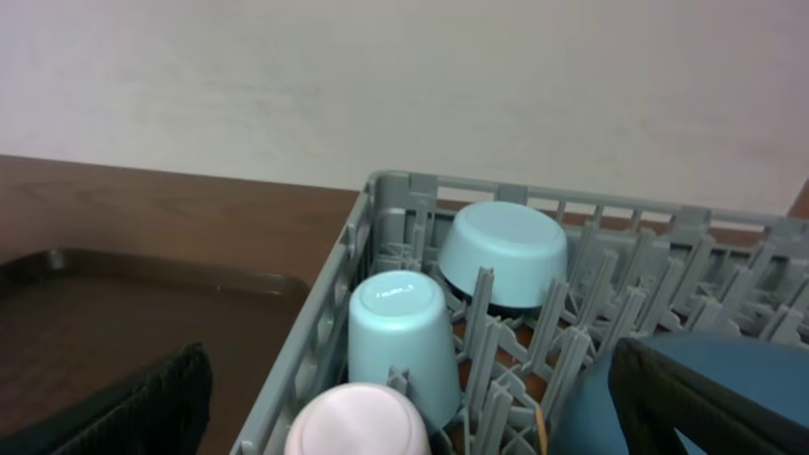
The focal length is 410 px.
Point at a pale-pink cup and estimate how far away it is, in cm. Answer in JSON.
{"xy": [358, 427], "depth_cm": 16.6}
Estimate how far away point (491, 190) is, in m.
0.44
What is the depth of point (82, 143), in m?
0.64
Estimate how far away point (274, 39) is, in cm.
54.5
